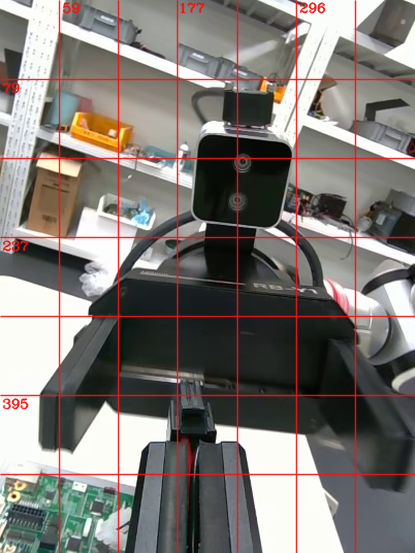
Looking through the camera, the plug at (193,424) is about 0.11 m away.
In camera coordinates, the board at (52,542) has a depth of 0.31 m.
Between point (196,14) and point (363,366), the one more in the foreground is point (363,366).
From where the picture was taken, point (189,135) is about 2.61 m away.
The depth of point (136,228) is 2.48 m.
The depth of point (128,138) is 2.48 m.
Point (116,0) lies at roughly 2.29 m from the camera.
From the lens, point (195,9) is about 2.32 m away.
